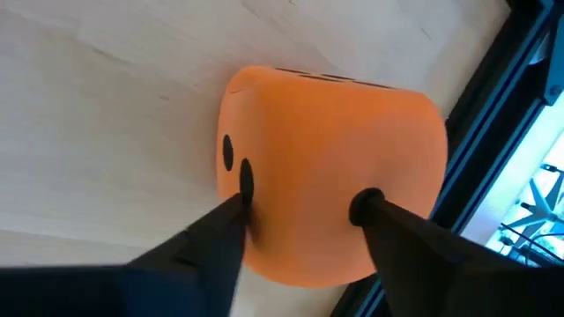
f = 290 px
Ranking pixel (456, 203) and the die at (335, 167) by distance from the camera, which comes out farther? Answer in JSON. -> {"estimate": "pixel (456, 203)"}
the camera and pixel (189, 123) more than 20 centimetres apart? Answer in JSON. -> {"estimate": false}
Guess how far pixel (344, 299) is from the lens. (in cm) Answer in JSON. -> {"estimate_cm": 25.5}
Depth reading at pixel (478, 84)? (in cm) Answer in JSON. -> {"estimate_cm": 21.4}
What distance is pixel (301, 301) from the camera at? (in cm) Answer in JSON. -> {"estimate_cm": 23.2}
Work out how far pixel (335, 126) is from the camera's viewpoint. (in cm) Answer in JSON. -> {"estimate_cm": 8.6}
